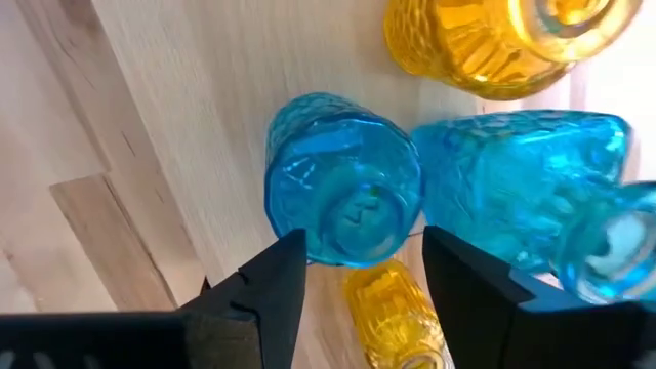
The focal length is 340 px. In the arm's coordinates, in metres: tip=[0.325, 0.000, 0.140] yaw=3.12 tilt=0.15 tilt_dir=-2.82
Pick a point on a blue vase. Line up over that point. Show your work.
Blue vase: pixel (342, 180)
Where the gripper would land: (362, 233)
Error right in the image ≈ -0.006 m
Error up in the image ≈ 0.018 m
Image right, in the arm's axes = (cos(yaw), sin(yaw)) = (cos(3.12), sin(3.12)) = (-1.000, 0.022)
Image up, in the arm's axes = (-sin(yaw), cos(yaw)) = (-0.022, -1.000)
Move = error right * image right + error up * image up = -0.006 * (-1.000, 0.022) + 0.018 * (-0.022, -1.000) = (0.006, -0.018) m
New position = tip + move = (0.325, 0.000) + (0.006, -0.018) = (0.331, -0.018) m
Length of the move = sqrt(0.006^2 + (-0.018)^2) = 0.019 m
Lined up already (within 0.02 m)? 0.019 < 0.02, so yes
